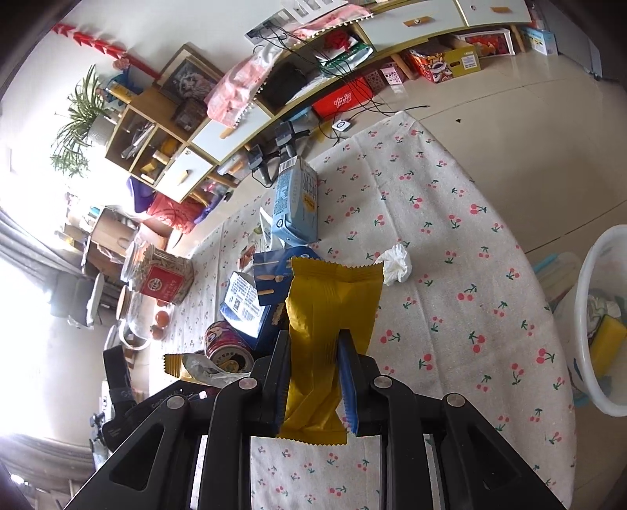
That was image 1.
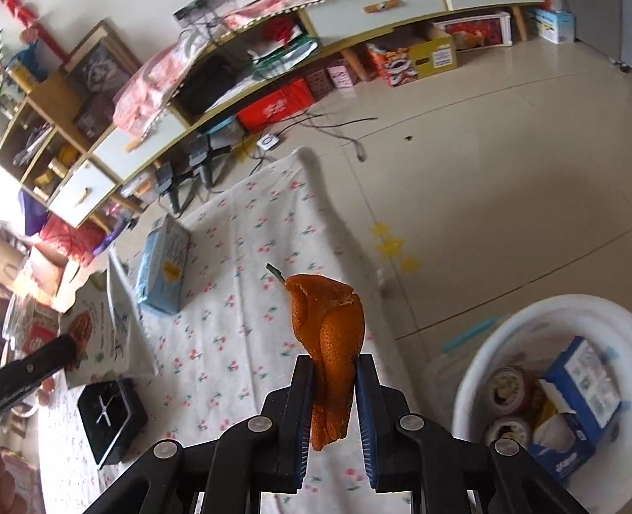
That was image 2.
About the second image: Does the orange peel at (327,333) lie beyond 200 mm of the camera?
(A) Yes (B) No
(B)

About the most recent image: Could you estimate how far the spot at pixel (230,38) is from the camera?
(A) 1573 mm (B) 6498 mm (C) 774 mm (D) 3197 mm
(C)

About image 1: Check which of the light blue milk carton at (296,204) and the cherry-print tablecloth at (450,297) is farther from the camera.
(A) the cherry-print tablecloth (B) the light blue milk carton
(B)

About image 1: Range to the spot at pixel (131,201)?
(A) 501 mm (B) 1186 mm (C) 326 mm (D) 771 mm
(B)

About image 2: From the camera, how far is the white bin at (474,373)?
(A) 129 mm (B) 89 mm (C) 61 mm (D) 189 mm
(D)

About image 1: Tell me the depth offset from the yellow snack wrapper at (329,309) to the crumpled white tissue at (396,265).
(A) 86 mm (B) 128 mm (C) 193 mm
(A)

